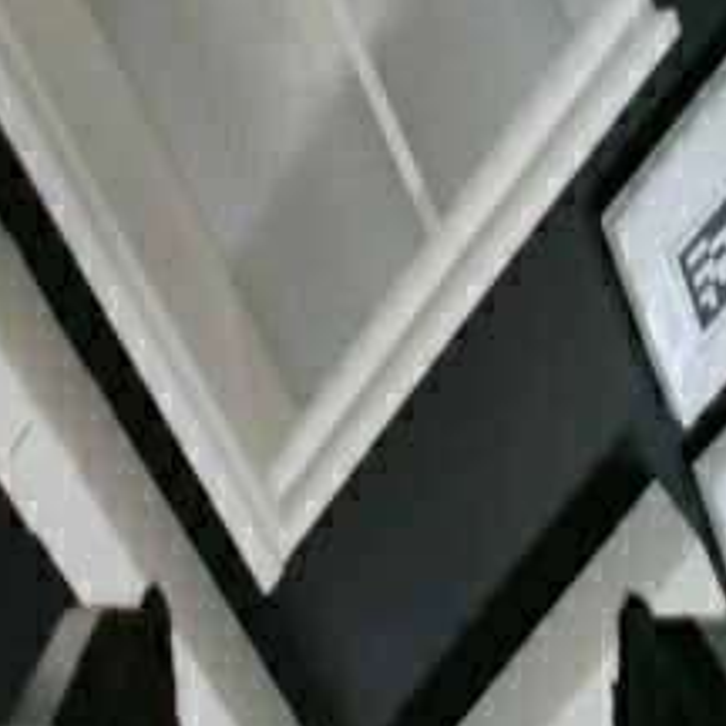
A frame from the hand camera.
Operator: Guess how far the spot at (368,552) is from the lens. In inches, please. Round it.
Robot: About 8 in from the camera.
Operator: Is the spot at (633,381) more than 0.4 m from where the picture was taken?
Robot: no
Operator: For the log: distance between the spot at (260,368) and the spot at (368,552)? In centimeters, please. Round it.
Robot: About 6 cm apart.
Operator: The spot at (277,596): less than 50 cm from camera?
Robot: yes
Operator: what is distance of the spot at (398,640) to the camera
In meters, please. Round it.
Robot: The depth is 0.22 m.
